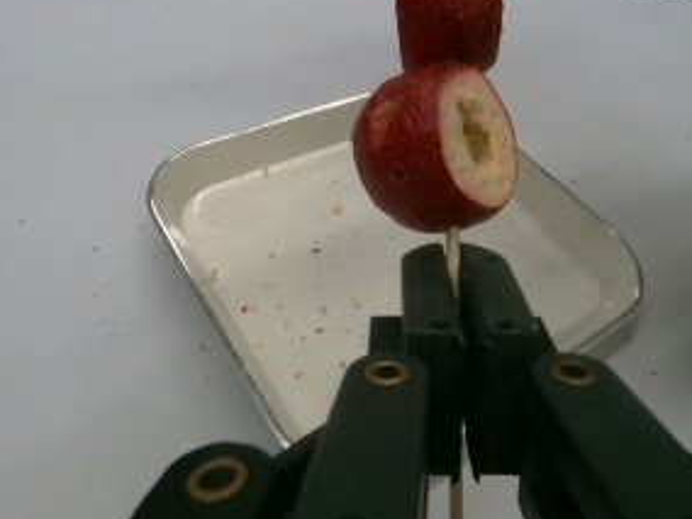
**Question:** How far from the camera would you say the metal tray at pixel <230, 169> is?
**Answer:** It's 22.9 cm away.

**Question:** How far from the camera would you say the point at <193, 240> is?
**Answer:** It's 20.9 cm away.

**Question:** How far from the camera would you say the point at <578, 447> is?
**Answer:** It's 5.5 cm away.

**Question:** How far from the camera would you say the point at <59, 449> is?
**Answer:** It's 16.0 cm away.

